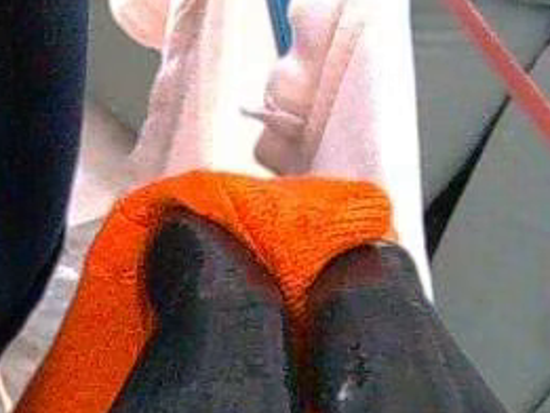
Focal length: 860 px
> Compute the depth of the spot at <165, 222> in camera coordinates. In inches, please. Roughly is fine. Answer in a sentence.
In camera coordinates, the spot at <165, 222> has a depth of 4 in.
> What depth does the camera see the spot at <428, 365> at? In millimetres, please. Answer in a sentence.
The spot at <428, 365> lies at roughly 68 mm from the camera.
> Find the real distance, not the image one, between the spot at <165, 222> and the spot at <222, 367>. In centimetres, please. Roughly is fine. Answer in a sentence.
Measured point to point, the spot at <165, 222> and the spot at <222, 367> are 3 cm apart.
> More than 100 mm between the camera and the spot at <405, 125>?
Yes.
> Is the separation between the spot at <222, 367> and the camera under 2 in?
No.
